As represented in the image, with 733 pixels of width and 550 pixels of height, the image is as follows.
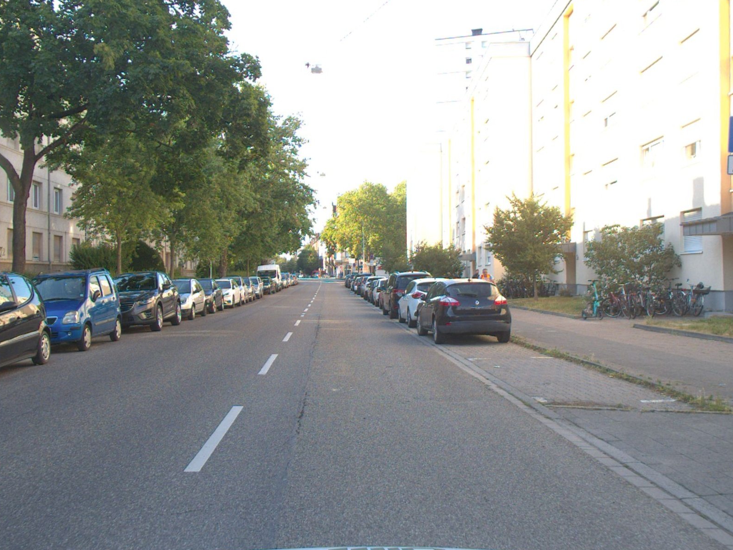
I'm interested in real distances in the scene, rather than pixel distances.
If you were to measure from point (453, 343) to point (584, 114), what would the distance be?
2321cm

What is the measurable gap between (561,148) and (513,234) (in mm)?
8988

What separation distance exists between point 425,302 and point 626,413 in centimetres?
1145

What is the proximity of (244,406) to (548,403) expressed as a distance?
3703 mm

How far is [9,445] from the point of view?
657 cm

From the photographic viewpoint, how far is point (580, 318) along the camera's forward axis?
25.0 meters

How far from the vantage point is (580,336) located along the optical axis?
59.3 feet

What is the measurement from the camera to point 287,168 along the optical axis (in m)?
70.0

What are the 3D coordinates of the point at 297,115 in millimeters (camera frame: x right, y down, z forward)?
(-6696, -14591, 71309)

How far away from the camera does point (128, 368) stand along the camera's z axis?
12.1m

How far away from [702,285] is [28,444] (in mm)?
21378

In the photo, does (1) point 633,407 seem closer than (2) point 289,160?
Yes

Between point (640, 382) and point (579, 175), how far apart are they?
28807 millimetres

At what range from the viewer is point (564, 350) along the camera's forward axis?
14.9 meters

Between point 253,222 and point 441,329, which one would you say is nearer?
point 441,329

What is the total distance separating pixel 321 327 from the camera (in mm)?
23314

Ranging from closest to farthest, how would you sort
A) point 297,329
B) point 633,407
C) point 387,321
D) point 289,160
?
point 633,407 < point 297,329 < point 387,321 < point 289,160

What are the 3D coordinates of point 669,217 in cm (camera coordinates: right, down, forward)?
(1072, -195, 2669)

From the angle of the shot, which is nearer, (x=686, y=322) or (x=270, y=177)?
(x=686, y=322)

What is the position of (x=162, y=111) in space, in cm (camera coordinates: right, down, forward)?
(-513, -392, 1860)

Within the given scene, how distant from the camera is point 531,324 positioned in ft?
73.4

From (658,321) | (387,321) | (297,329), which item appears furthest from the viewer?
(387,321)

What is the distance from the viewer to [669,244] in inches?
1043
